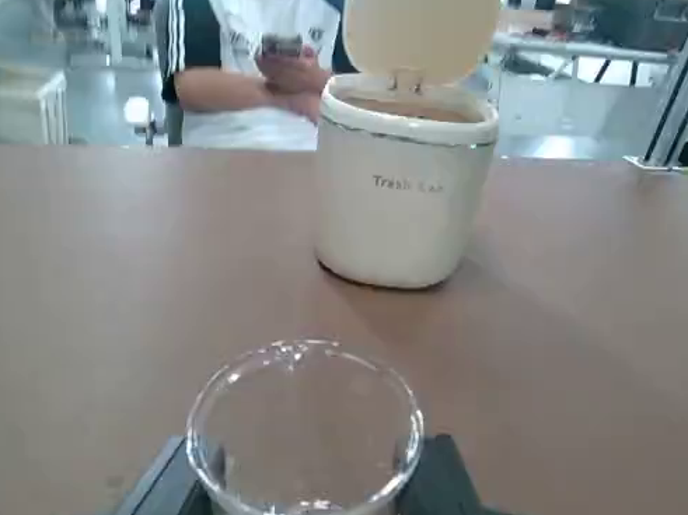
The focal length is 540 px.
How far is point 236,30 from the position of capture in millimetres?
1203

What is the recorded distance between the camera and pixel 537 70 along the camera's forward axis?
142.18 inches

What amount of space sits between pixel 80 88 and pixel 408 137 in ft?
11.71

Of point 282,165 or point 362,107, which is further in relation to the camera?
point 282,165

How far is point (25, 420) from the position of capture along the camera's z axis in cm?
27.6

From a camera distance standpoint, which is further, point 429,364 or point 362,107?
point 362,107

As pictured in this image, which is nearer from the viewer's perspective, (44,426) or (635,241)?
(44,426)

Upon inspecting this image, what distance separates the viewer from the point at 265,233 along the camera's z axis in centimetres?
49.0

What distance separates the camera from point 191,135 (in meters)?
1.21

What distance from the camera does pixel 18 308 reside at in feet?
1.17

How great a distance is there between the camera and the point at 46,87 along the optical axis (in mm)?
1538

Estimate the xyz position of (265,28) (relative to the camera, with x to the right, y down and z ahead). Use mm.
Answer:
(-175, -512, 1234)

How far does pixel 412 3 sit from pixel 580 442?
0.34m

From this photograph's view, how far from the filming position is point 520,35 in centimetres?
224.1

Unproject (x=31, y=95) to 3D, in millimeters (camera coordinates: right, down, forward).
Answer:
(-826, -428, 1448)

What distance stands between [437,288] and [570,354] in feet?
0.37

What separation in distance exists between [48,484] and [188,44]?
3.658ft
